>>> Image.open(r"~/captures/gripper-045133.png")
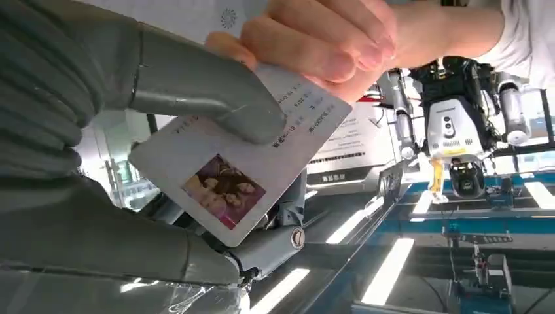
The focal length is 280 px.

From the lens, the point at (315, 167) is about 9.13 meters away.
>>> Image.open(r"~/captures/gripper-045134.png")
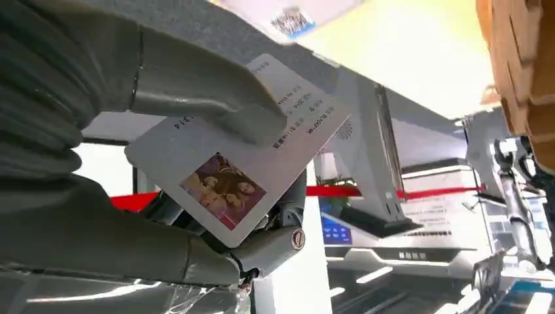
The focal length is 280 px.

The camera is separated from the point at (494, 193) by 2.94 meters.
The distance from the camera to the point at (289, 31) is 0.18 meters.
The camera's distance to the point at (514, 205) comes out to 1.78 meters.
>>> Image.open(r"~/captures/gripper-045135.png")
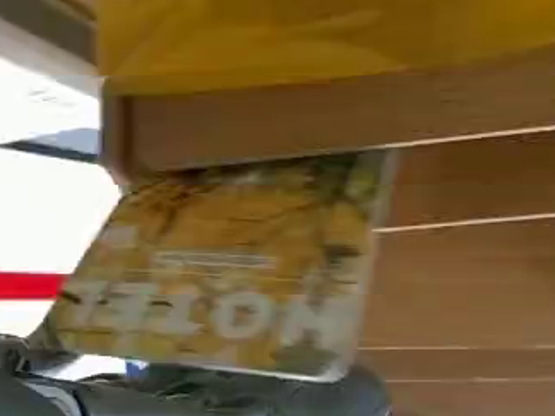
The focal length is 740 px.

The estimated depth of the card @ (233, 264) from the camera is 0.13 meters.
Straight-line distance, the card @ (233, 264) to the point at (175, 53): 0.05 meters.
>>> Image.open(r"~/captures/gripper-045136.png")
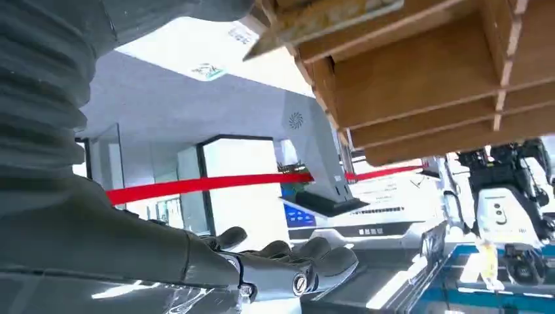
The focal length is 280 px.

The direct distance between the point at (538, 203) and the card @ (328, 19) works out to 2.25 meters.
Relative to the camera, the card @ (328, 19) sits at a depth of 0.09 meters.
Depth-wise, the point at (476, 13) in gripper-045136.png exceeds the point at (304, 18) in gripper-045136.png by 0.07 meters.
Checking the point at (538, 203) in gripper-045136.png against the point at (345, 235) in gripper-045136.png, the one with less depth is the point at (538, 203) in gripper-045136.png.
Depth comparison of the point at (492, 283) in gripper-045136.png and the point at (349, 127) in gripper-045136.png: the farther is the point at (492, 283) in gripper-045136.png.
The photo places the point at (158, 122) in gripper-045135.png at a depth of 0.15 meters.
